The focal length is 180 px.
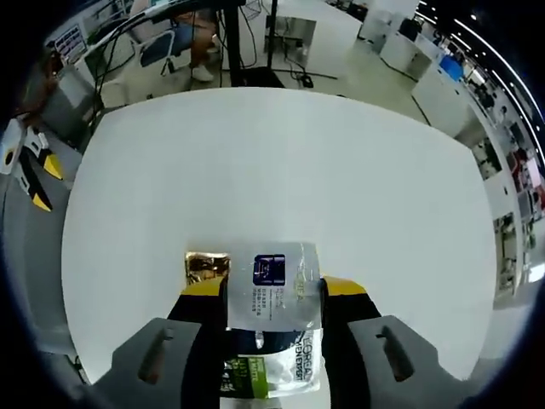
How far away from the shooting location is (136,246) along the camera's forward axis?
170mm

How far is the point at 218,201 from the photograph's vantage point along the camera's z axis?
0.654 feet

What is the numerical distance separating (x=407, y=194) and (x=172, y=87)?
1.917 m

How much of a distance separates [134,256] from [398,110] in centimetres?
232.7

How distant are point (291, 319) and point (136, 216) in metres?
0.215

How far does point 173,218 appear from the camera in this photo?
187 mm

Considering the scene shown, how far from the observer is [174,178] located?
0.670 ft

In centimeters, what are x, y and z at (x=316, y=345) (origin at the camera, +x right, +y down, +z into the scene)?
(4.7, 16.2, 14.9)

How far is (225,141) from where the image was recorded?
0.748 feet

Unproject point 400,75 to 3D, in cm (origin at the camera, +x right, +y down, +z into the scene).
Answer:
(220.1, -217.8, 195.3)

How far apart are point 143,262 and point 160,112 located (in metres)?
0.245

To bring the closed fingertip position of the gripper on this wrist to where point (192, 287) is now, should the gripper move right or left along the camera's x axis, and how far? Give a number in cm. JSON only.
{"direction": "left", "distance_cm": 5.8}

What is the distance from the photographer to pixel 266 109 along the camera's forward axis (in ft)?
0.836

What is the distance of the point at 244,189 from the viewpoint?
0.679 feet

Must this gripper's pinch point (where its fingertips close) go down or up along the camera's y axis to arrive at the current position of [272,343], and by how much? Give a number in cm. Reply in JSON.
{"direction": "down", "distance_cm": 9.4}

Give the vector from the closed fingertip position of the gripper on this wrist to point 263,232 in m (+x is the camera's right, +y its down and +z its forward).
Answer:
(-0.022, -0.022, 0.064)

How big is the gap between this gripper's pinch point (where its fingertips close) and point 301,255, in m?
0.021

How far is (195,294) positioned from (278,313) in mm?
52

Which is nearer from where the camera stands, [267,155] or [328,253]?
[328,253]

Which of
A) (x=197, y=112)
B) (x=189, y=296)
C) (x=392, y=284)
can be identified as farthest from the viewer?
(x=197, y=112)

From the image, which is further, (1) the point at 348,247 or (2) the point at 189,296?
(1) the point at 348,247

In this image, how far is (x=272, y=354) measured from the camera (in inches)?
5.52

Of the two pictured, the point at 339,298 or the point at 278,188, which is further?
the point at 278,188

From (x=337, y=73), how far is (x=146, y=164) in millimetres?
1963

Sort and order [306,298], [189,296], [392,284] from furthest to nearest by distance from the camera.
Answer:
[392,284]
[306,298]
[189,296]

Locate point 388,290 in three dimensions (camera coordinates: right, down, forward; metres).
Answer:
(0.148, 0.116, 0.176)

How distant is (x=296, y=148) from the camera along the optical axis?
233 millimetres
